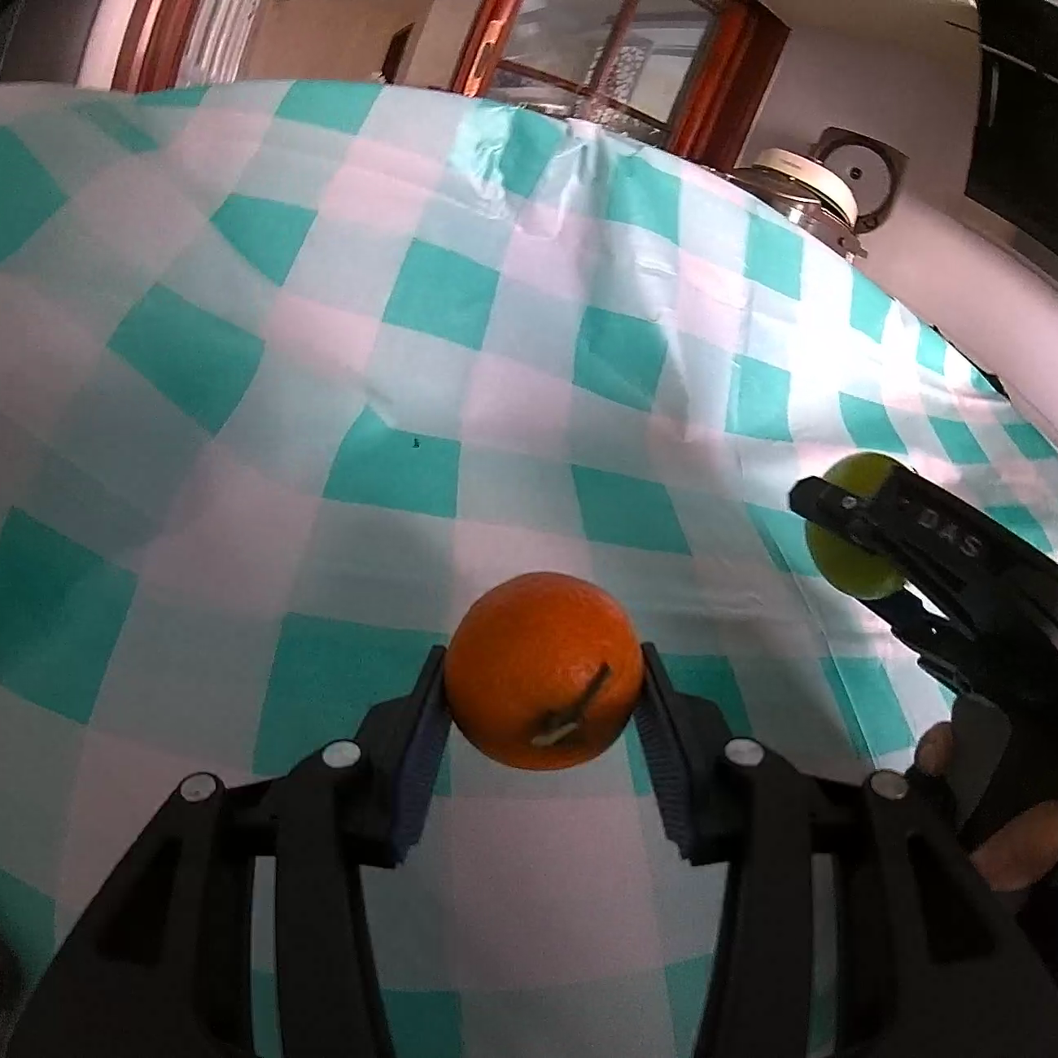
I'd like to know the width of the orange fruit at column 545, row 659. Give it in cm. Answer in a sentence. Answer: A gripper closing on the orange fruit at column 545, row 659 needs an opening of about 4.1 centimetres.
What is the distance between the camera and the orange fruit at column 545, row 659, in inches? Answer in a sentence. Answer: Along the camera's viewing axis, the orange fruit at column 545, row 659 is 3.7 inches out.
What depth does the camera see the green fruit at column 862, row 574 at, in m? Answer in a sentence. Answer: The range from the camera to the green fruit at column 862, row 574 is 0.177 metres.
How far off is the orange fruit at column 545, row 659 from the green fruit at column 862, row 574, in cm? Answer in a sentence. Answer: A straight line from the green fruit at column 862, row 574 to the orange fruit at column 545, row 659 would be 15.5 centimetres long.
